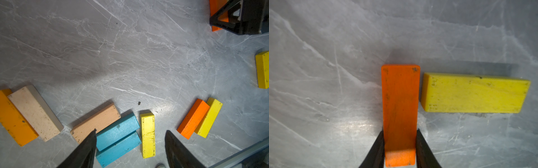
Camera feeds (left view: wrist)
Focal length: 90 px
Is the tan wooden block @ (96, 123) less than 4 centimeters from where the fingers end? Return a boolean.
False
